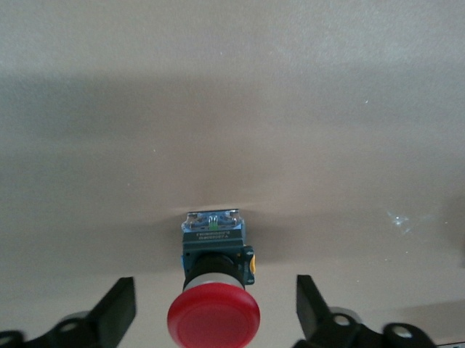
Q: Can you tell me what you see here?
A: I see a push-button switch with a round red cap and a dark body on a plain greyish surface, between the two black fingers of my gripper.
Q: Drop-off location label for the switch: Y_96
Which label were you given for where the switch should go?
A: The switch should go to the location labelled Y_96.
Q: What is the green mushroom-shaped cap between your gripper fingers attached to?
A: The cap is red, not green; it's attached to a dark switch body.
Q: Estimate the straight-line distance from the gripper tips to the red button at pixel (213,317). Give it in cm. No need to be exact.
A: 5 centimeters in a straight line.
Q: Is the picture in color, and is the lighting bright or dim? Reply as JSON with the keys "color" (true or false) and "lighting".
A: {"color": true, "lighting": "dim"}
